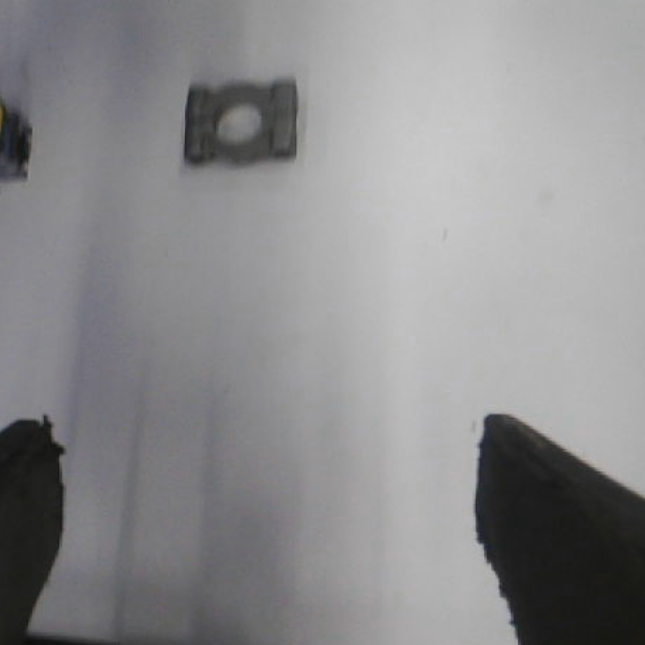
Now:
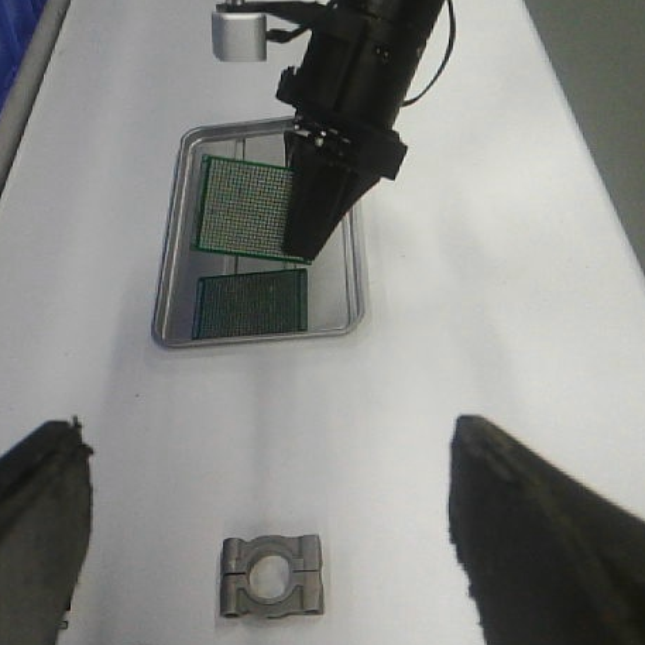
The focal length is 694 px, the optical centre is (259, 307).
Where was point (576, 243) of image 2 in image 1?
out of view
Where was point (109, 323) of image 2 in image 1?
out of view
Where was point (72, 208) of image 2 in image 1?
out of view
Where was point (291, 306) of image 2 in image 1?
out of view
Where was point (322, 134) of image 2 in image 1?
out of view
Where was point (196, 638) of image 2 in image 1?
[159, 184]
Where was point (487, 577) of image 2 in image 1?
on the gripper
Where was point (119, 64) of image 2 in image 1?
out of view
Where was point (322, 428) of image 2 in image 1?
out of view
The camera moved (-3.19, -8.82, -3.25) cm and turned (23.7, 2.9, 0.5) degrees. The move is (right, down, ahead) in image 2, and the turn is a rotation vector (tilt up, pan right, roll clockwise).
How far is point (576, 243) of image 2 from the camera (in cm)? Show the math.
Match in image 1: out of view, so can't triangulate
Depth by eye ≈ 47.2 cm
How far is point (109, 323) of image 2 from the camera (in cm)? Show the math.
Match in image 1: out of view, so can't triangulate
Depth by eye ≈ 48.6 cm
